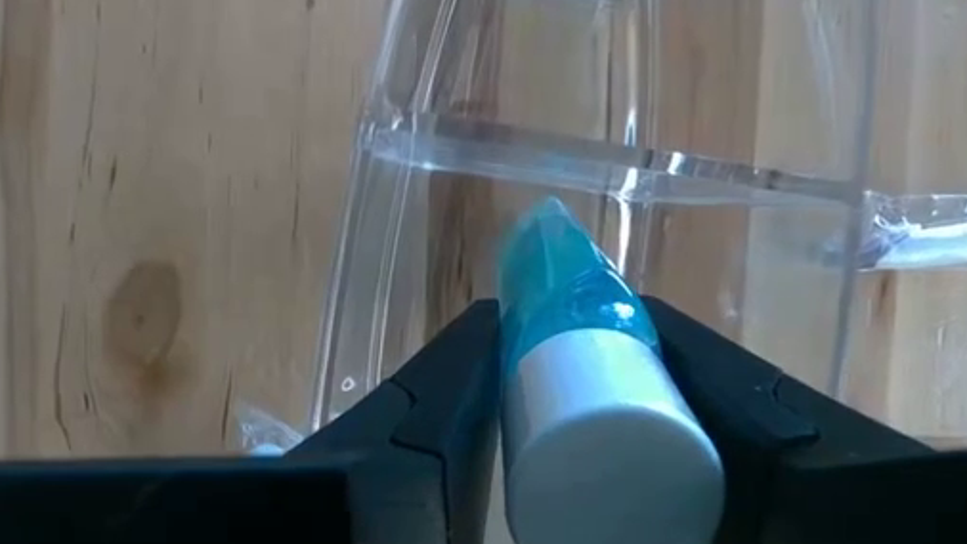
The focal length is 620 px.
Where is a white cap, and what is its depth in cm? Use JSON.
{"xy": [610, 459], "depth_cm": 6.4}
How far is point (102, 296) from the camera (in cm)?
14.3
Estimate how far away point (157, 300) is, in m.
0.14
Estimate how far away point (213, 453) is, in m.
0.15
